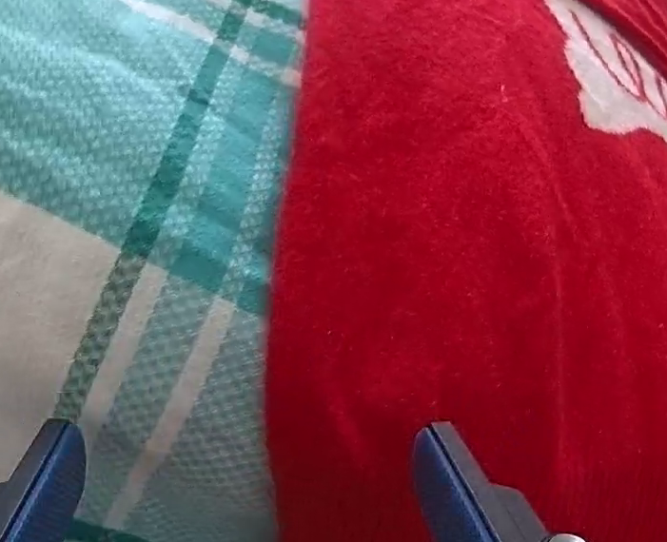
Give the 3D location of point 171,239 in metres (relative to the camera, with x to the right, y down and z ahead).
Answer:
(-0.033, -0.007, 0.117)

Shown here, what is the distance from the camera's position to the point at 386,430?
5.02 inches

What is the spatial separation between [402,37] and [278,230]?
0.09m

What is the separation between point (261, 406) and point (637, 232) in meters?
0.15

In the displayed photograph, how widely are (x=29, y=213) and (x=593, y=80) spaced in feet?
0.73

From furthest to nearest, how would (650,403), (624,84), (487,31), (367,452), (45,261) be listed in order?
(624,84) > (487,31) > (650,403) > (367,452) > (45,261)

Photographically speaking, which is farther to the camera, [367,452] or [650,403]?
[650,403]

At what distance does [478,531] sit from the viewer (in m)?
0.09

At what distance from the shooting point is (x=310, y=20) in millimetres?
163

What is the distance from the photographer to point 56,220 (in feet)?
0.35

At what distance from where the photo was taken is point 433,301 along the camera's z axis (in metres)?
0.14

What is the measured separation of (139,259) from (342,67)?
0.08 meters

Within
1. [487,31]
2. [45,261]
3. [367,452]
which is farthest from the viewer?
[487,31]

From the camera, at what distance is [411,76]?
0.556 feet

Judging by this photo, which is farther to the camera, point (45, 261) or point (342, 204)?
point (342, 204)

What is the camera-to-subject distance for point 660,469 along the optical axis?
164mm

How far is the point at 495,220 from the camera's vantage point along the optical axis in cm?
15.4

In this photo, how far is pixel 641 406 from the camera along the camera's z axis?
0.530 ft

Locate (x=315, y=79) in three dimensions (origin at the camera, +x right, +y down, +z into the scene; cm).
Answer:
(-0.4, -5.1, 15.2)

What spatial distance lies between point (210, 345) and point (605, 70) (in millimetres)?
221

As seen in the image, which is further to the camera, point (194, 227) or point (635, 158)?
point (635, 158)

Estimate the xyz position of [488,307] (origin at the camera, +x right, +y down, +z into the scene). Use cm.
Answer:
(3.9, 0.9, 14.2)
